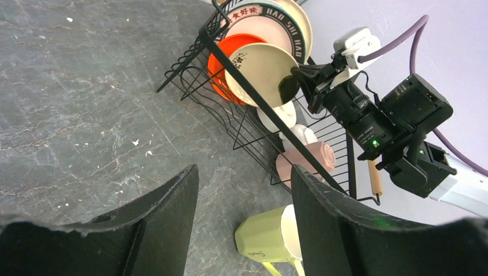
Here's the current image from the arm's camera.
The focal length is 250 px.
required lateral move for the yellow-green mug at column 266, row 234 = right
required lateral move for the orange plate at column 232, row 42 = left
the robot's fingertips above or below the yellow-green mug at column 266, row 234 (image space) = above
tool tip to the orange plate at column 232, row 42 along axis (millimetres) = 370
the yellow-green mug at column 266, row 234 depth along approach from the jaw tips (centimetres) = 4.5
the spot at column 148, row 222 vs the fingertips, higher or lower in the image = lower
